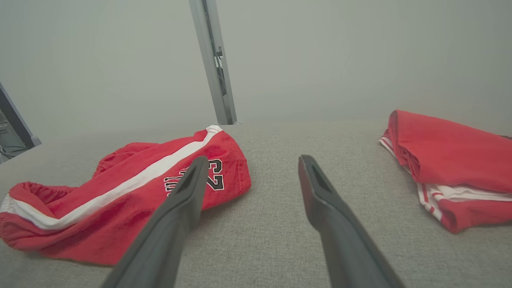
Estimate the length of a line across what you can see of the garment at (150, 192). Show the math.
True size ≈ 27.1 cm
Edges: (7, 244), (246, 159)
Size in the image = √((246 - 7)² + (244 - 159)²) = 254 px
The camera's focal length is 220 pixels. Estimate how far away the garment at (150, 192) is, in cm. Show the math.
Depth = focal length × true size / size in the image = 220 × 27.1 / 254 = 23.5 cm
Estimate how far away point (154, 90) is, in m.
0.805
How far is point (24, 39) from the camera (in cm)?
78.8
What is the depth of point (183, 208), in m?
0.077
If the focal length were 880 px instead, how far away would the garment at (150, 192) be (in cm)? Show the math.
Depth = focal length × true size / size in the image = 880 × 27.1 / 254 = 93.9 cm
